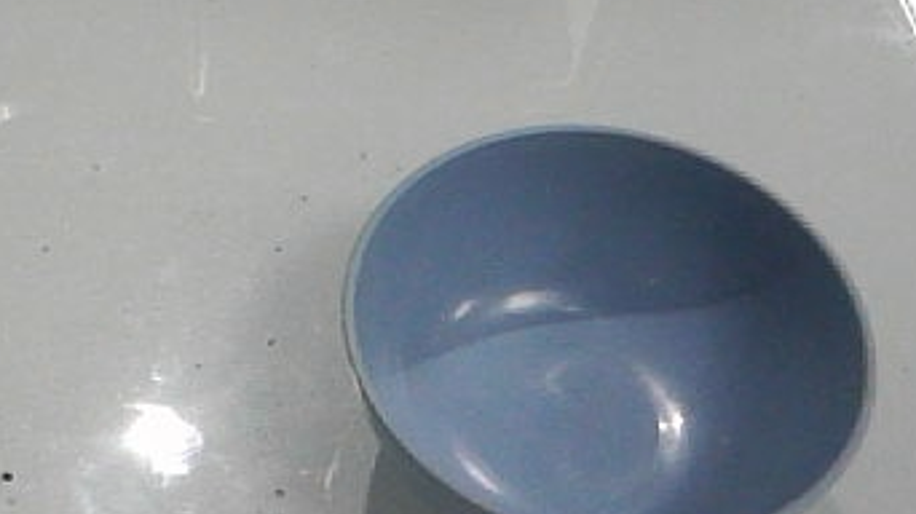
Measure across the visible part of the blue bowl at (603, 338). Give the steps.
Actual size ≈ 13.2 cm
Opposite edges: (357, 246), (861, 435)
Size in the image = √((861 − 357)² + (435 − 246)²) = 538 px
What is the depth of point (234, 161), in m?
0.445
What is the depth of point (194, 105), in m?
0.460
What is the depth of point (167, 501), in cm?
37.1
